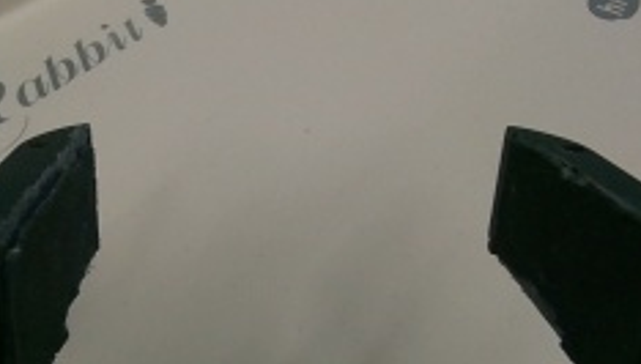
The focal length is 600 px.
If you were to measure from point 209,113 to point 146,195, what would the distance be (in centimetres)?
3.9

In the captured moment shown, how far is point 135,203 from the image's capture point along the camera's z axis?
6.95 inches

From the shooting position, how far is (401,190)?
0.189 metres

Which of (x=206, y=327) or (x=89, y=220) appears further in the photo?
(x=206, y=327)

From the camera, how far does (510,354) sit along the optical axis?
162 millimetres

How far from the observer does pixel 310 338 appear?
158 millimetres

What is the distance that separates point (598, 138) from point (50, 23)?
20.7 centimetres

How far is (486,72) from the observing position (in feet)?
0.742

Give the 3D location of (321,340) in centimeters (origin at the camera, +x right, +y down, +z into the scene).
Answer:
(0.0, 4.0, 15.8)

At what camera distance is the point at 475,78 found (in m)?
0.224

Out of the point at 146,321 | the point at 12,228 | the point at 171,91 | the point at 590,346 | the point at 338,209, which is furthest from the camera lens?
the point at 171,91

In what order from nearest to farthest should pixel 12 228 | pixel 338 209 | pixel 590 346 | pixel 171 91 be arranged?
pixel 12 228 < pixel 590 346 < pixel 338 209 < pixel 171 91

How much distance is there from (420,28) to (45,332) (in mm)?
197

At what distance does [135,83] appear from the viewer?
0.206m

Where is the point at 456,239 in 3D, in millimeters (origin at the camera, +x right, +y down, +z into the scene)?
(38, 16, 180)

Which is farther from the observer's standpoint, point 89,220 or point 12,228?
point 89,220

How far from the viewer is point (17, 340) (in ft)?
0.217

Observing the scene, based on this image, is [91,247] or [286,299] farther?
[286,299]

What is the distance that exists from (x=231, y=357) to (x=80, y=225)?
0.076 metres

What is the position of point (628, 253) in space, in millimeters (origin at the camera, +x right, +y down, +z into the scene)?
(37, 8, 79)

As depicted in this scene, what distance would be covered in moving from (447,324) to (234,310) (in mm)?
56

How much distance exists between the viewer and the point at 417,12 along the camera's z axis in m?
0.244

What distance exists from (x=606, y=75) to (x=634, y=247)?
0.569ft
